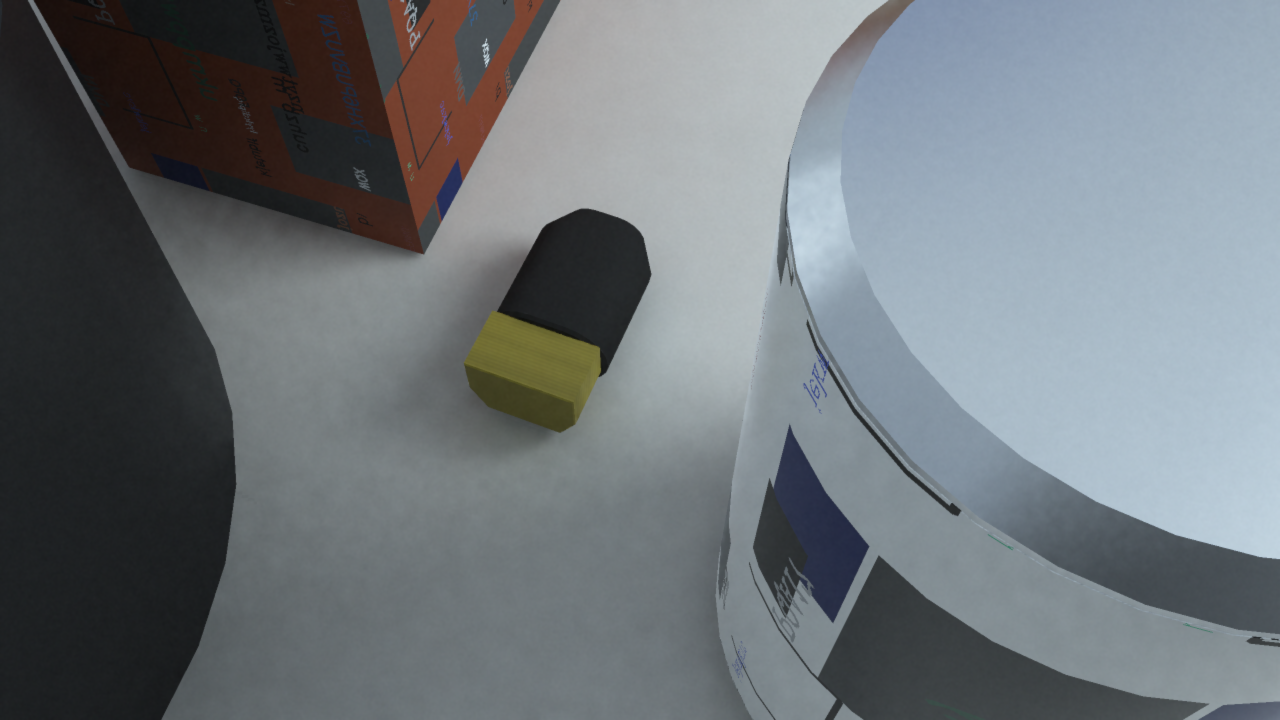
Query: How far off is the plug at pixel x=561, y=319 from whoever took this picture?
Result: 20.2 centimetres.
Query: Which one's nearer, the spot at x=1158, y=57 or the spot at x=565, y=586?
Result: The spot at x=1158, y=57.
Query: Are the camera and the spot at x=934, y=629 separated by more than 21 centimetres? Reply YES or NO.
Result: NO.
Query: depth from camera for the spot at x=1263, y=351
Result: 9.1 centimetres.
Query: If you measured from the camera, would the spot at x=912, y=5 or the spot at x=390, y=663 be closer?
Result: The spot at x=912, y=5.
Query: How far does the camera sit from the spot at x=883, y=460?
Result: 9.4 centimetres.
